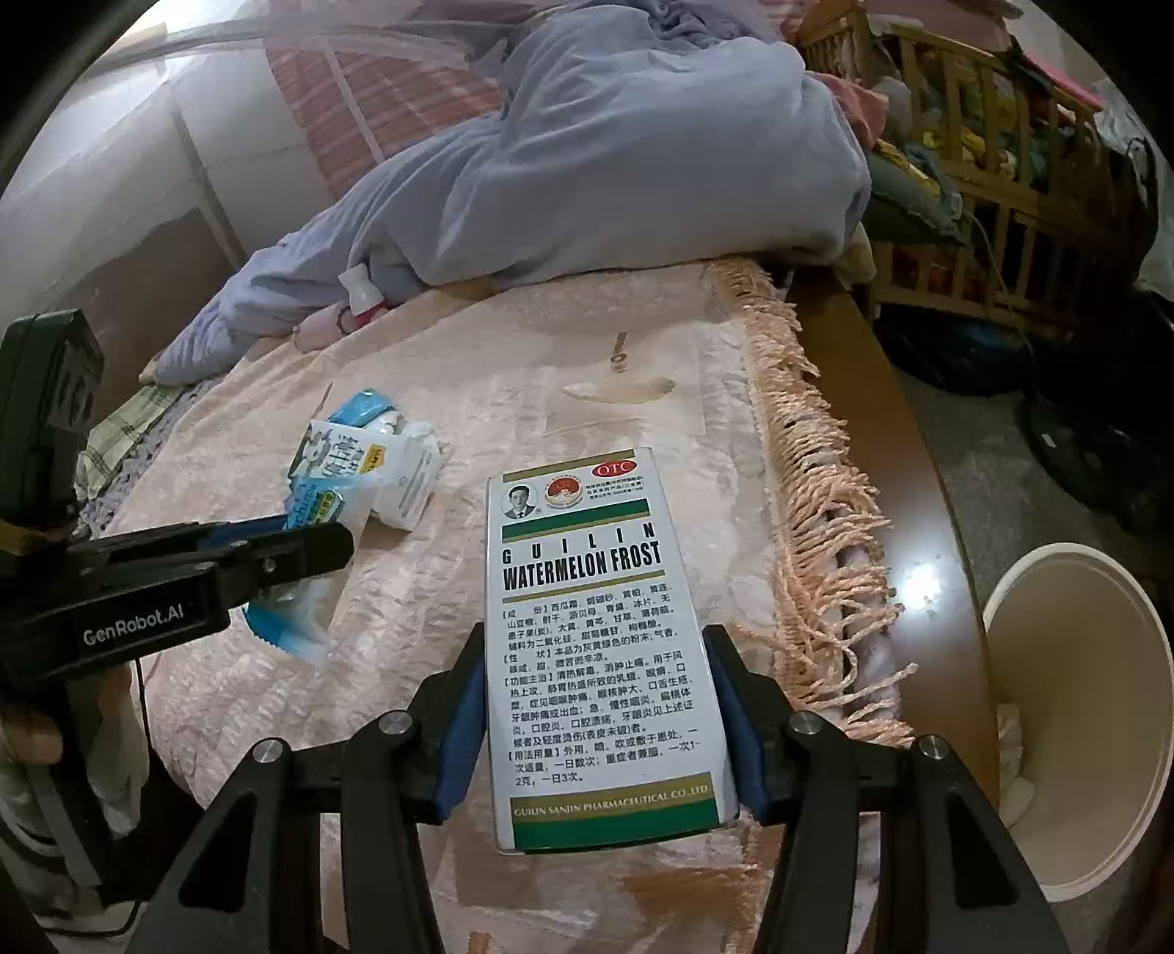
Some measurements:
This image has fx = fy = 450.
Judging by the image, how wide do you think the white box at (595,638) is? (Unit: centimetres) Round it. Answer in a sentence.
The span of the white box at (595,638) from edge to edge is 5 cm.
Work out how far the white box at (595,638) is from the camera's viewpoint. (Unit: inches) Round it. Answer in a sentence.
In camera coordinates, the white box at (595,638) has a depth of 4 in.
